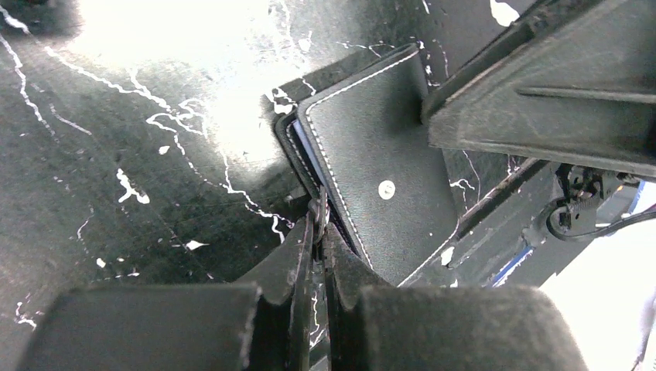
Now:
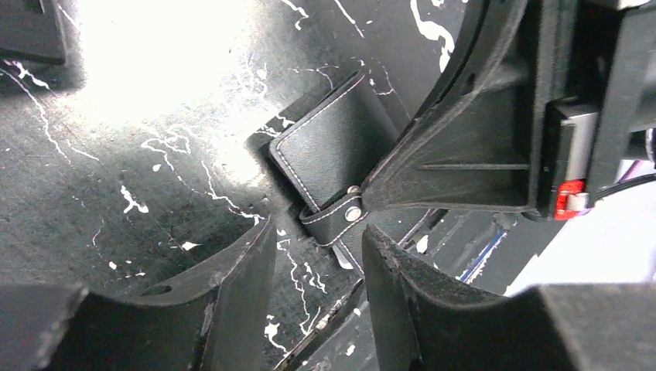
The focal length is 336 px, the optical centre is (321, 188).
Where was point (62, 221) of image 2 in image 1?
[39, 207]
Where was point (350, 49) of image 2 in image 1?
[411, 26]
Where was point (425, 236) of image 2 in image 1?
[451, 248]
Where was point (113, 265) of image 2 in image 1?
[101, 263]
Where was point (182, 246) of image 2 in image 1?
[187, 245]
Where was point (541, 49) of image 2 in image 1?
out of view
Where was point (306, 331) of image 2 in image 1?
[313, 342]
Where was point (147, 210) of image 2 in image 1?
[147, 201]
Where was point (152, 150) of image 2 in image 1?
[159, 127]
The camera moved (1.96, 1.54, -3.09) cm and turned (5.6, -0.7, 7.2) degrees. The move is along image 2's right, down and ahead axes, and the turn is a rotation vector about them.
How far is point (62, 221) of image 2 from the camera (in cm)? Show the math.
In image 1: (39, 207)
Lens distortion: small
Corrected for the turn = (39, 207) rotated by (-5.6, 0.7, -7.2) degrees = (48, 275)
Parallax in y = 275 - 221 = 54 px
Pixels from centre = 275 - 188 = 87 px
Depth = (focal length * move down - pixels from centre * move ahead) / parallax = (336 * 1.54 - 87 * (-3.09)) / 54 = (517.44 - (-268.83)) / 54 = 786.27 / 54 = 14.6 cm
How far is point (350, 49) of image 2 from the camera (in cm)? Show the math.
In image 1: (411, 26)
Lens distortion: small
Corrected for the turn = (411, 26) rotated by (-5.6, 0.7, -7.2) degrees = (393, 55)
Parallax in x = 393 - 350 = 43 px
Pixels from centre = 393 - 321 = 72 px
Depth = (focal length * move right - pixels from centre * move ahead) / parallax = (336 * 1.96 - 72 * (-3.09)) / 43 = (658.56 - (-222.48)) / 43 = 881.04 / 43 = 20.5 cm
